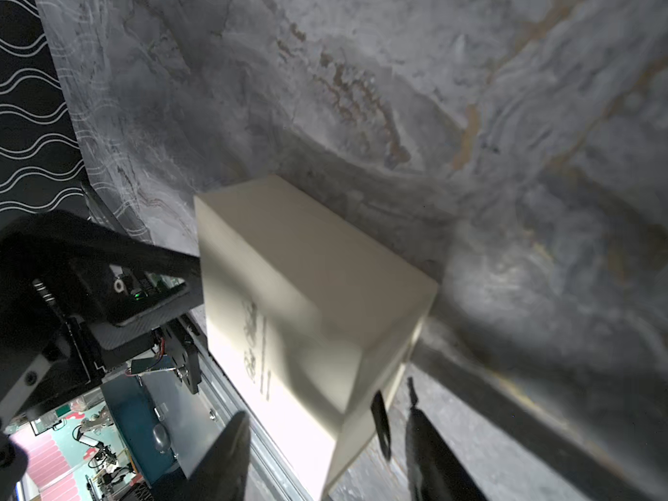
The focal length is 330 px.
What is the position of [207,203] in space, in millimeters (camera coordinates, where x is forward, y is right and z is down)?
(107, -42, -15)

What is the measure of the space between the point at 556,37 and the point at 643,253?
4.1 cm

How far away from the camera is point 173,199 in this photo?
9.26 inches

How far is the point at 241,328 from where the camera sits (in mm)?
112

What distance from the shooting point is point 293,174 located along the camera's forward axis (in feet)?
0.418

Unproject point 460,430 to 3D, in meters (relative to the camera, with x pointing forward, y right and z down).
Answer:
(0.108, 0.041, 0.055)

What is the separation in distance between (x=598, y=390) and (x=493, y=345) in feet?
0.075

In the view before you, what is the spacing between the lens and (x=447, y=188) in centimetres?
8.4

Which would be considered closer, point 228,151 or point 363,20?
point 363,20

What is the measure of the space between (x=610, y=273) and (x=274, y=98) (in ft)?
0.366

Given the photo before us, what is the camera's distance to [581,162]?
0.063 meters

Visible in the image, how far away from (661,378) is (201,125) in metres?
0.190

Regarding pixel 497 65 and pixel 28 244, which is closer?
pixel 497 65

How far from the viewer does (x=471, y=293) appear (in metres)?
0.089

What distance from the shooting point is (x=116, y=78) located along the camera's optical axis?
0.798 feet

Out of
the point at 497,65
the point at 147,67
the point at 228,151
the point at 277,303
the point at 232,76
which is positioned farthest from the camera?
the point at 147,67

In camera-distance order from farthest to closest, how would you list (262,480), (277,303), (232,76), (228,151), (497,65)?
(262,480) → (228,151) → (232,76) → (277,303) → (497,65)

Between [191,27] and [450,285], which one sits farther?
[191,27]

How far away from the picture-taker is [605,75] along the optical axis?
0.057 m

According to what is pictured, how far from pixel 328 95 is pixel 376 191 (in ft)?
0.106

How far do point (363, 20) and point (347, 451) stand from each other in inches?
4.67

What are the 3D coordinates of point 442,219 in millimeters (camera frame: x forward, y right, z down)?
(88, 29, -8)

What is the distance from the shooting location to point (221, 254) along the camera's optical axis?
0.353 feet
